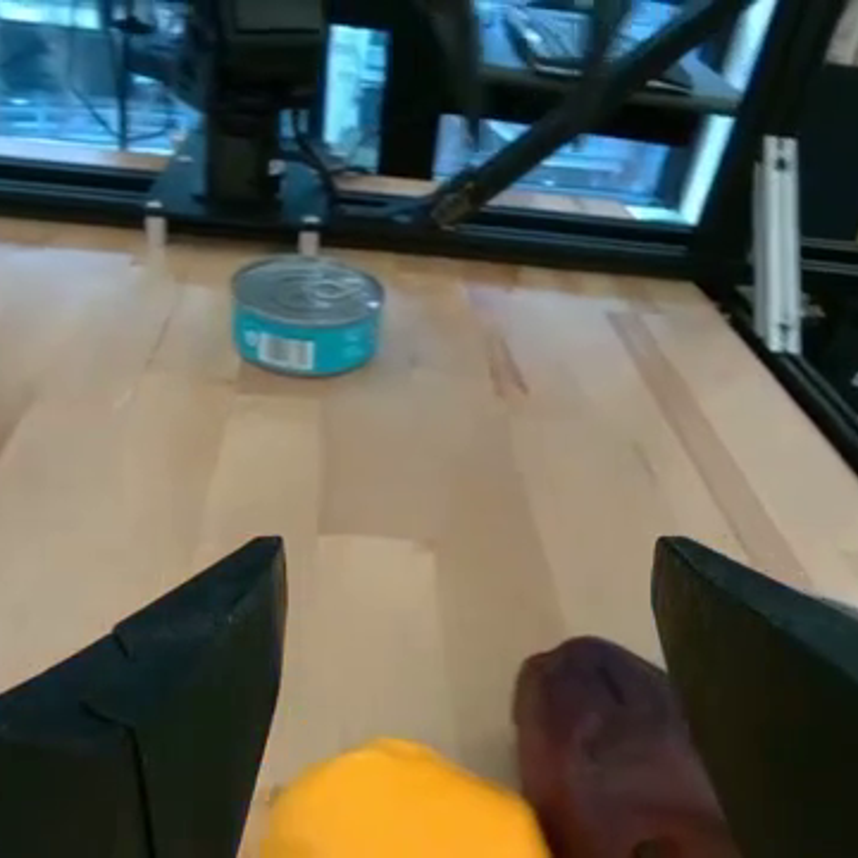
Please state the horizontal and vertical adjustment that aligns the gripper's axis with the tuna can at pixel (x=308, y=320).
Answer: Left 5.7 centimetres; down 3.0 centimetres.
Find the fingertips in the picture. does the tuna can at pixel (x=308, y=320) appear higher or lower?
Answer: Higher.
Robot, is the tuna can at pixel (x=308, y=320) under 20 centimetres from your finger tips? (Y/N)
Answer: N.
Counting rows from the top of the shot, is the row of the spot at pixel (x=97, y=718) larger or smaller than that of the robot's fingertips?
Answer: Larger.
